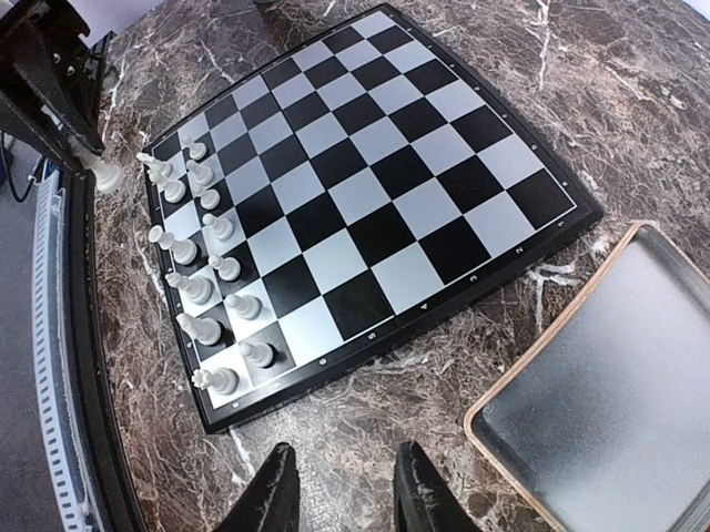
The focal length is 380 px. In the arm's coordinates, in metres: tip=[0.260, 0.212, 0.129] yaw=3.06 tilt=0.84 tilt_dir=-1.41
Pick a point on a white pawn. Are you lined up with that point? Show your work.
White pawn: pixel (227, 266)
Going straight down, the gripper lands at: (402, 429)
Offset right in the image ≈ -0.109 m
Offset up in the image ≈ 0.101 m
Image right, in the arm's axes = (cos(yaw), sin(yaw)) = (cos(3.06), sin(3.06)) = (-0.997, 0.082)
Image up, in the arm's axes = (-sin(yaw), cos(yaw)) = (-0.082, -0.997)
Move = offset right * image right + offset up * image up = -0.109 * (-0.997, 0.082) + 0.101 * (-0.082, -0.997) = (0.100, -0.110) m
Goal = tip + move = (0.260, 0.212) + (0.100, -0.110) = (0.360, 0.102) m
Distance to move = sqrt(0.100^2 + (-0.110)^2) = 0.149 m
Lined up (within 0.02 m)? 0.149 >= 0.02, so no
